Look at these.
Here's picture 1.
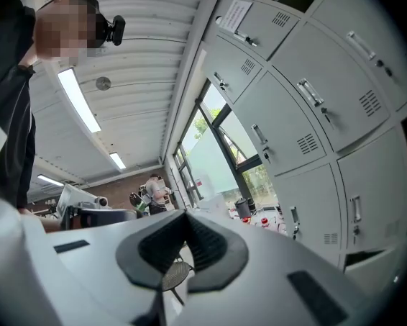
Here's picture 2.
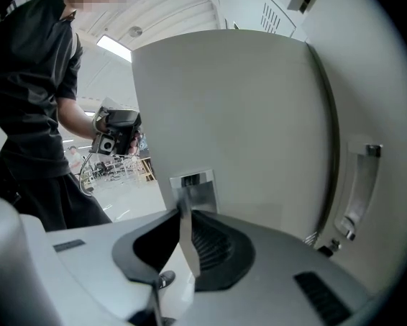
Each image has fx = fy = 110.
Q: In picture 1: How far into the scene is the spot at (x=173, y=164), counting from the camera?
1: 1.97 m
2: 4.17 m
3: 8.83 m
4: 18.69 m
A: 2: 4.17 m
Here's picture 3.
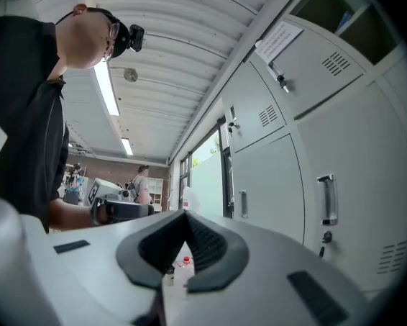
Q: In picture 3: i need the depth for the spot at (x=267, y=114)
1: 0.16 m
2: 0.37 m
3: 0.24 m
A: 2: 0.37 m
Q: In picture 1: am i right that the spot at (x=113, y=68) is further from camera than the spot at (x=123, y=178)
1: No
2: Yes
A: 1: No
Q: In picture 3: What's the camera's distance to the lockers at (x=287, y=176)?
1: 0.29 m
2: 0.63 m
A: 1: 0.29 m
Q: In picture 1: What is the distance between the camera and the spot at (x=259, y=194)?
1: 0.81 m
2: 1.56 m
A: 2: 1.56 m
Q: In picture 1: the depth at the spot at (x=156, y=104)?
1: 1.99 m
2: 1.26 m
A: 1: 1.99 m
